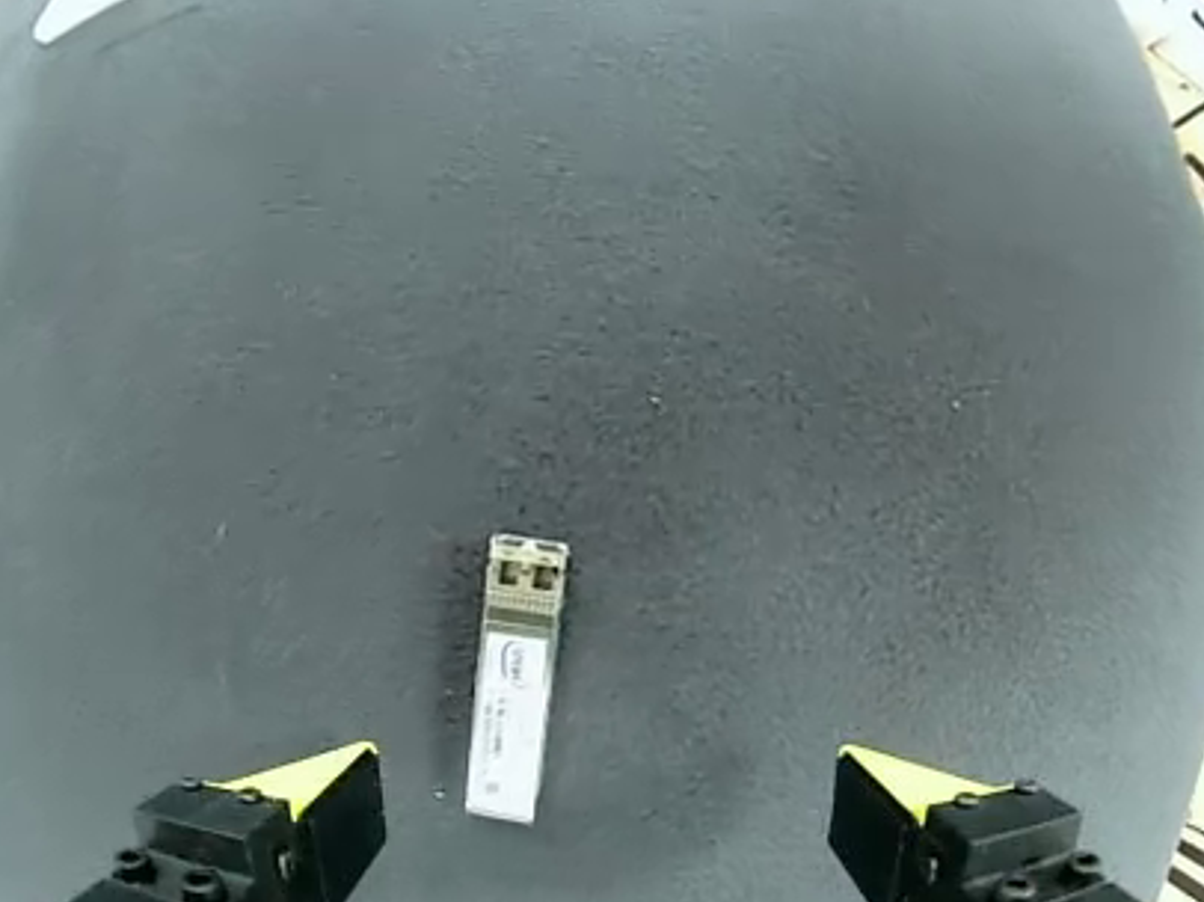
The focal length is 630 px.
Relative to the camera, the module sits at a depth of eleven centimetres.
